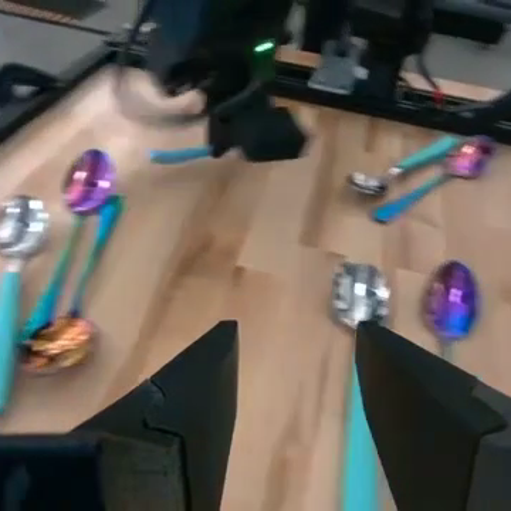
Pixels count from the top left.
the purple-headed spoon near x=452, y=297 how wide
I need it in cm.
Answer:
That'd be about 4.1 centimeters.
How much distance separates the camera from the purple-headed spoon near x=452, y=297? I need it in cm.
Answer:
35.4 centimeters, roughly.
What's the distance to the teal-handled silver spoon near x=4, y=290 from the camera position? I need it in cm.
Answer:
32.2 centimeters, roughly.
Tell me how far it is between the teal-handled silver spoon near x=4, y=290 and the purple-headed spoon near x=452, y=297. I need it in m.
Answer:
It's about 0.330 meters.
